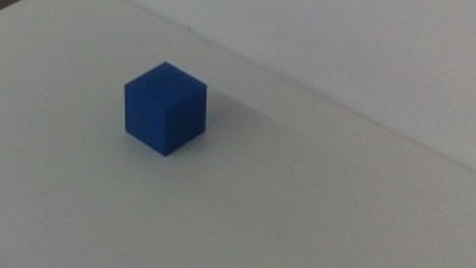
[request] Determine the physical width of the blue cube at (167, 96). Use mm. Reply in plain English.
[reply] Side to side, the width of the blue cube at (167, 96) is about 68 mm.
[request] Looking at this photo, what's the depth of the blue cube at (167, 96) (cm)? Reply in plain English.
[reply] Measured from the camera, the blue cube at (167, 96) is 74.1 cm away.
